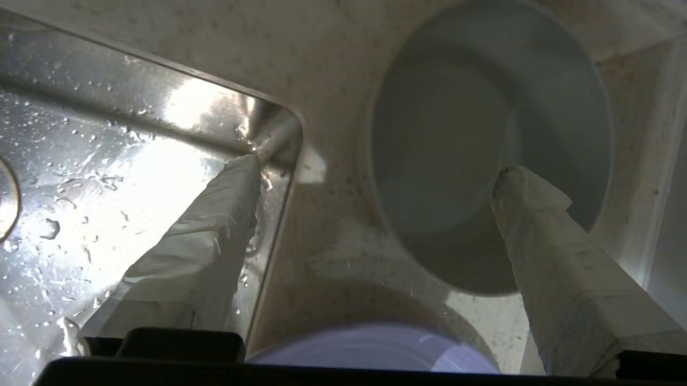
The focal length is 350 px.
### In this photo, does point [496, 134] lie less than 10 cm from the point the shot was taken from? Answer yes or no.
No

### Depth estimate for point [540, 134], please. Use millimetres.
Point [540, 134] sits about 191 mm away.

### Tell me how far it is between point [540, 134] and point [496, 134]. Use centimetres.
About 2.3 cm apart.

